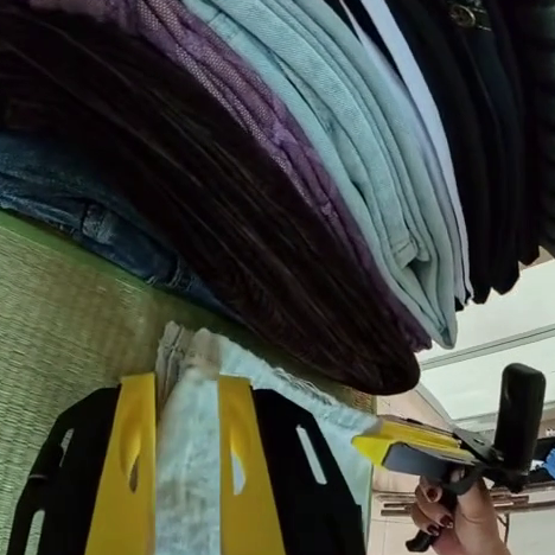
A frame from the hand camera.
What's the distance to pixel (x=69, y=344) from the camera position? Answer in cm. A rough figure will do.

12 centimetres

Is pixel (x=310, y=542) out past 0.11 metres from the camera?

No

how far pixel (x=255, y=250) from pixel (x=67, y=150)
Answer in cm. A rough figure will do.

8 centimetres

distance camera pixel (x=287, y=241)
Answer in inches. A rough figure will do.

6 inches

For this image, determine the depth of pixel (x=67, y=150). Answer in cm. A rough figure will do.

10 centimetres

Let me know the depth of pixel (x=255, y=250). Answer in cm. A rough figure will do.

15 centimetres

